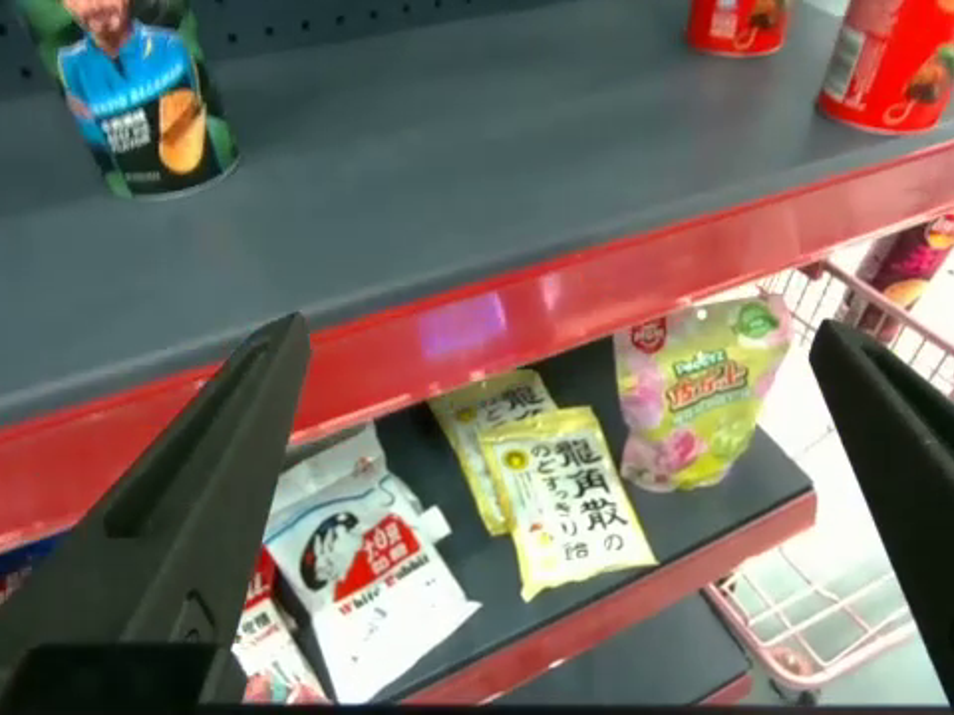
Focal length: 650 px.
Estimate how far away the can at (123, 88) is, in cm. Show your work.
True span ~ 6.0 cm
Edge pixels: (69, 107), (203, 62)
Span in the image = sqrt((203 - 69)**2 + (107 - 62)**2) = 141 px
Distance = focal length * true span / span in the image = 650 * 6.0 / 141 = 27.7 cm
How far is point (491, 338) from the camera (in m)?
0.27
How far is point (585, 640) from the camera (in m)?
0.61
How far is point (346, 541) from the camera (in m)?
0.58
